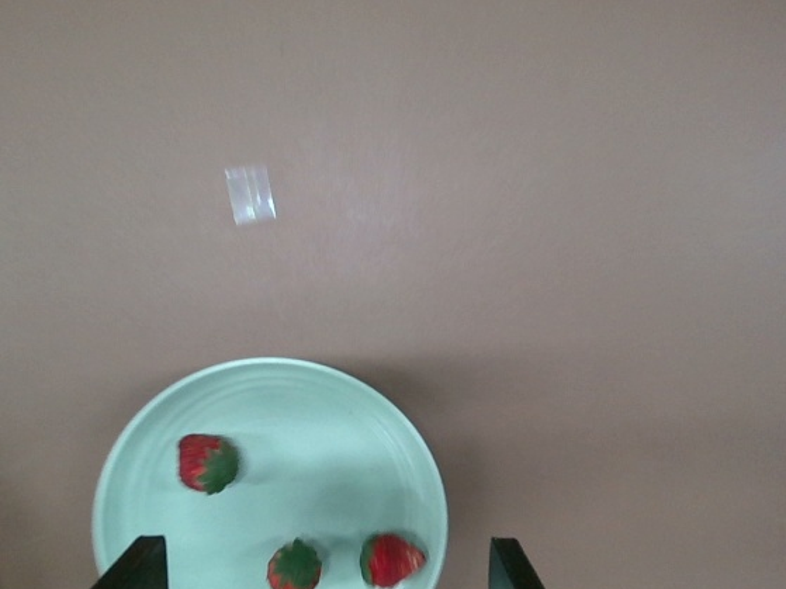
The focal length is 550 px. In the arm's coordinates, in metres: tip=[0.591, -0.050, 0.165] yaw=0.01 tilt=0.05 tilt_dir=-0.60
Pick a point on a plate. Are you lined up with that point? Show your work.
Plate: at (318, 429)
Spot straight below the gripper: (335, 417)
Offset right in the picture ≈ -0.011 m
Offset up in the picture ≈ -0.008 m
Picture right, in the arm's axes = (cos(yaw), sin(yaw)) = (cos(0.01), sin(0.01)) = (1.000, 0.010)
Picture up, in the arm's axes = (-sin(yaw), cos(yaw)) = (-0.010, 1.000)
Move = offset right · picture right + offset up · picture up = -0.011 · (1.000, 0.010) + (-0.008) · (-0.010, 1.000) = (-0.011, -0.008) m
New position = tip + move = (0.591, -0.050) + (-0.011, -0.008) = (0.580, -0.058) m
Length of the move = √((-0.011)² + (-0.008)²) = 0.014 m
Lined up (within 0.02 m)? 0.014 < 0.02, so yes
